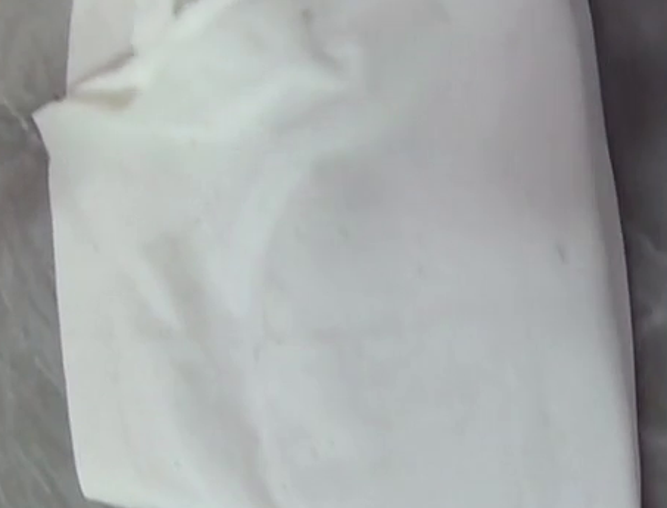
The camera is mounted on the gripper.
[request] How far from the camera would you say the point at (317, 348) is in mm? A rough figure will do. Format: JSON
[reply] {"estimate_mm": 202}
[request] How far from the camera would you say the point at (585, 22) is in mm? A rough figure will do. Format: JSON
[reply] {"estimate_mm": 160}
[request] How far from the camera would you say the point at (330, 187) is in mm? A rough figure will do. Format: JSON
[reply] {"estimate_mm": 200}
